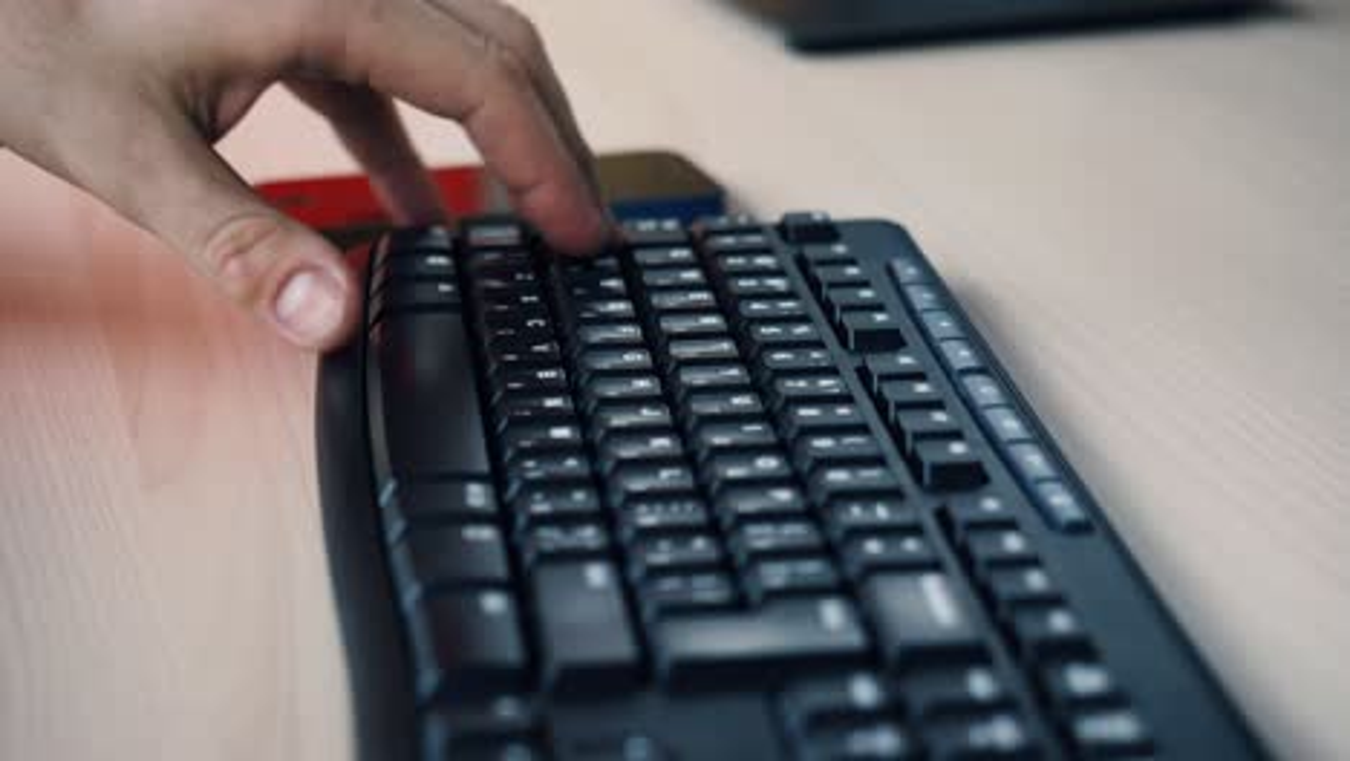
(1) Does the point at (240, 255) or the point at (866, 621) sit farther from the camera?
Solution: the point at (240, 255)
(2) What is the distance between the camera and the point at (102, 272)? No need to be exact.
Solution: 53 centimeters
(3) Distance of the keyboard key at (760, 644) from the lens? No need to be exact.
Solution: 37 centimeters
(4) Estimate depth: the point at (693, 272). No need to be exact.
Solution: 49 centimeters
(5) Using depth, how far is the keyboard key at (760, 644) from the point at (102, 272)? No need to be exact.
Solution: 22 centimeters
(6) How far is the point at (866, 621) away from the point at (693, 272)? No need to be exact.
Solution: 13 centimeters
